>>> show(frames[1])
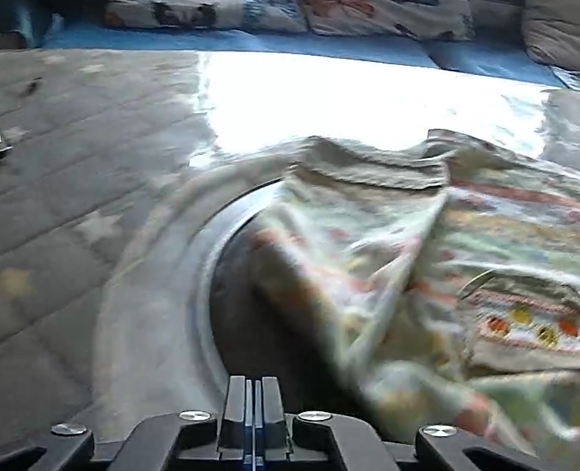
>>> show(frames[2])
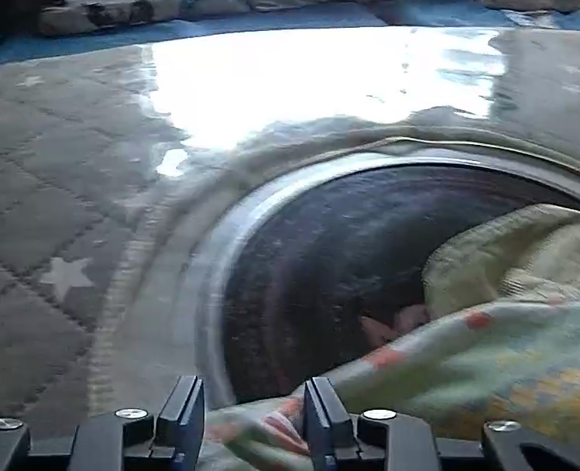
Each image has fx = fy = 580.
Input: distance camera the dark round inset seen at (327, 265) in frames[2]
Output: 25.1cm
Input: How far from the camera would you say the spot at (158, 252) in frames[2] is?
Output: 25.0cm
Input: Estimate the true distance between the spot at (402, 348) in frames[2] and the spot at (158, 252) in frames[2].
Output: 12.2cm
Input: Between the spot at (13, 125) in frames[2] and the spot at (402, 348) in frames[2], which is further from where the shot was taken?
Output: the spot at (13, 125) in frames[2]
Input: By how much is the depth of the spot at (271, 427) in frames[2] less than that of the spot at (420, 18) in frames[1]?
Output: 163.5cm
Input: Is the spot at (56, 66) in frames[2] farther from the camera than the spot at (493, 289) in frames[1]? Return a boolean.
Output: true
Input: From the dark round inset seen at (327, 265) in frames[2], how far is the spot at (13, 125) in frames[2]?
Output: 23.9cm
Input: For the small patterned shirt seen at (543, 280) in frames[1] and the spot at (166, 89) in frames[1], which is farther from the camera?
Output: the spot at (166, 89) in frames[1]
